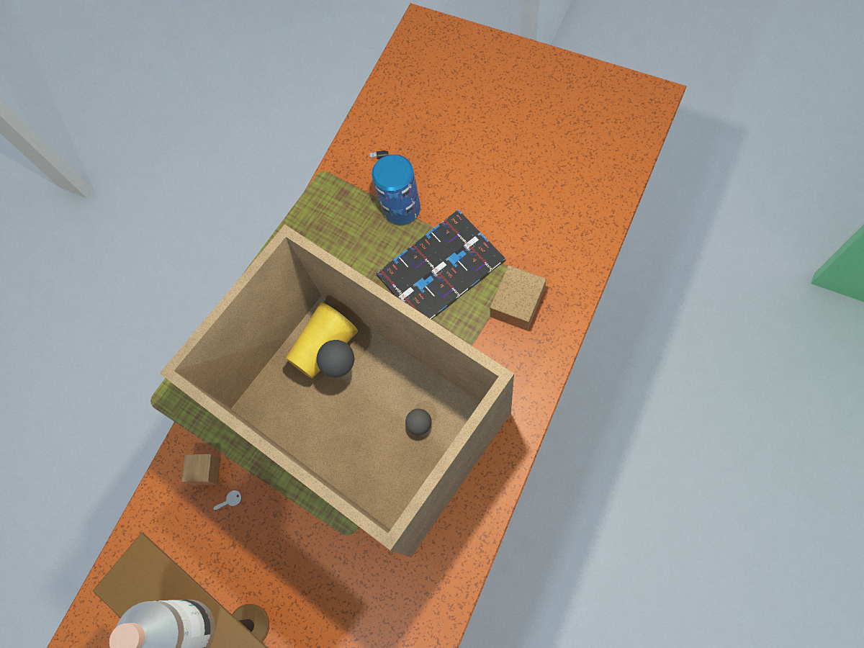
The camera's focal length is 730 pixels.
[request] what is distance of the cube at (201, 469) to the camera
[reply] 1089 mm
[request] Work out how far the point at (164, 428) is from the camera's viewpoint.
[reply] 2086 mm
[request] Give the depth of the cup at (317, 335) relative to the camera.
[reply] 1111 mm
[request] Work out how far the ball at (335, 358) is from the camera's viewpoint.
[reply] 1068 mm
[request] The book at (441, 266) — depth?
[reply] 1201 mm
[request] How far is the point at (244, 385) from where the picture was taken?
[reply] 1151 mm
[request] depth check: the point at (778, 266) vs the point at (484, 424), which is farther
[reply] The point at (778, 266)
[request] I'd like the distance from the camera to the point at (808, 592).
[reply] 1801 mm
